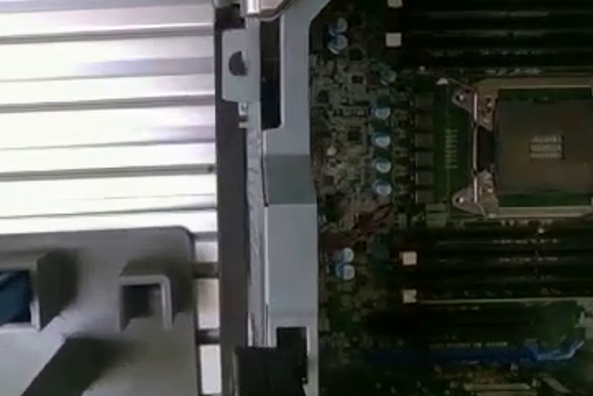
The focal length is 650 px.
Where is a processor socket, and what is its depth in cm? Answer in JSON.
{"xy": [549, 132], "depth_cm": 35.3}
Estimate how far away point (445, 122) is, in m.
0.35
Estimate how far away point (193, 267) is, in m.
0.38
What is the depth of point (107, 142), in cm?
37.7
